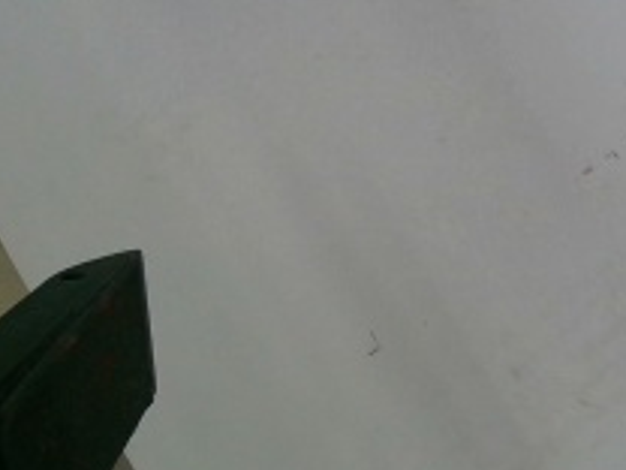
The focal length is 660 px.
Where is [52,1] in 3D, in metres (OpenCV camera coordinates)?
(-0.102, -0.093, 0.269)

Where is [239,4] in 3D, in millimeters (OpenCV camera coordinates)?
(-28, -90, 261)

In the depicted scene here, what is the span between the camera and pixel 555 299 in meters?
0.235

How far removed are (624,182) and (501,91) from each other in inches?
2.27

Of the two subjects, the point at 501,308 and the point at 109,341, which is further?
the point at 501,308

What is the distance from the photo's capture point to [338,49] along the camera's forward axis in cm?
25.4

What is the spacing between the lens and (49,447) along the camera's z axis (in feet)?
0.233

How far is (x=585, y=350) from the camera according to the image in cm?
23.1

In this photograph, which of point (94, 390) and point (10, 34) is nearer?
point (94, 390)

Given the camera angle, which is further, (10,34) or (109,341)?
(10,34)

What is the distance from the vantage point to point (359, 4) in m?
0.256

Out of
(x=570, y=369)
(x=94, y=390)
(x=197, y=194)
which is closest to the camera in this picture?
(x=94, y=390)

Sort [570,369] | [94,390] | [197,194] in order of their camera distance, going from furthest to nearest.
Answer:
[197,194], [570,369], [94,390]

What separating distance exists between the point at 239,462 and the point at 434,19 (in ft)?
0.598

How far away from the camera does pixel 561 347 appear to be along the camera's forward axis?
0.233m

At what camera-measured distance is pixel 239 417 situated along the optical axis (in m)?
0.242

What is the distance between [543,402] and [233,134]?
15.3 cm

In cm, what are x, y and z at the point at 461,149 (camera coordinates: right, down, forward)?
(5.7, -3.2, 24.5)

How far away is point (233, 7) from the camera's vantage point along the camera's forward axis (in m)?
0.261

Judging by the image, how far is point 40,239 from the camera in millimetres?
259

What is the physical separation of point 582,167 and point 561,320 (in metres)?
0.058

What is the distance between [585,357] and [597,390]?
0.50 inches

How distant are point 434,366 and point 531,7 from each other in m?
0.142
